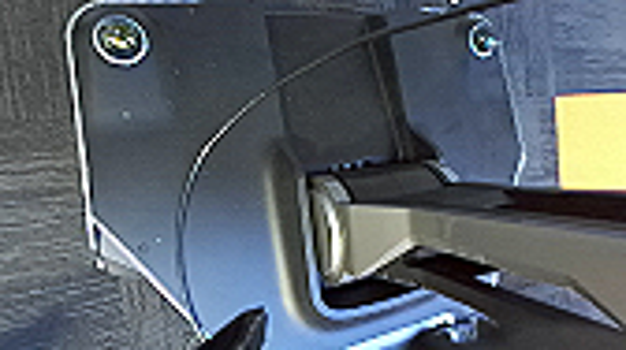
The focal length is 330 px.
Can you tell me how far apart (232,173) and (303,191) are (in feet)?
0.294

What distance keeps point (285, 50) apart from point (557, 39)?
3.478 ft

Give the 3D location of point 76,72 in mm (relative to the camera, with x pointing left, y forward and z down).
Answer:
(253, 361, -122)

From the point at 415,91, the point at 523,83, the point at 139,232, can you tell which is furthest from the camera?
the point at 523,83

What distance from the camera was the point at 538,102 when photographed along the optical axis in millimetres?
1061

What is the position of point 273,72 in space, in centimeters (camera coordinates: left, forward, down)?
(4.6, 44.1, -14.8)

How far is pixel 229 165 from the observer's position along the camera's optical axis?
404 mm

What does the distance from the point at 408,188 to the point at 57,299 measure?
2.107 feet

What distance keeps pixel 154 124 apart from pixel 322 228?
0.226 meters

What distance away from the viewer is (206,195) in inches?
15.43

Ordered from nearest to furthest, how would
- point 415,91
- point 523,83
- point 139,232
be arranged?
point 139,232
point 415,91
point 523,83

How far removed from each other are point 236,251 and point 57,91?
47.6 centimetres

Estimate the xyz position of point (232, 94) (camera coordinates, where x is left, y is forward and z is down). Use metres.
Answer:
(0.095, 0.418, -0.112)

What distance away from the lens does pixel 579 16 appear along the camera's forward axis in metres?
1.105

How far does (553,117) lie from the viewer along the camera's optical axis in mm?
1086

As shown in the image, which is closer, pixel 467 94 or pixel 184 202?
pixel 184 202

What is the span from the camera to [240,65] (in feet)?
1.396

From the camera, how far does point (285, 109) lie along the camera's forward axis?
0.468m

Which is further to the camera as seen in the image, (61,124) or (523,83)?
(523,83)

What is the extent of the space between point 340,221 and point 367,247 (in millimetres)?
42

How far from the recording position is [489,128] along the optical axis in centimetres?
56.1

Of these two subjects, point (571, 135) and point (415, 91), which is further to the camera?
point (571, 135)

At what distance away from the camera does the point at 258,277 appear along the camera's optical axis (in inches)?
15.62
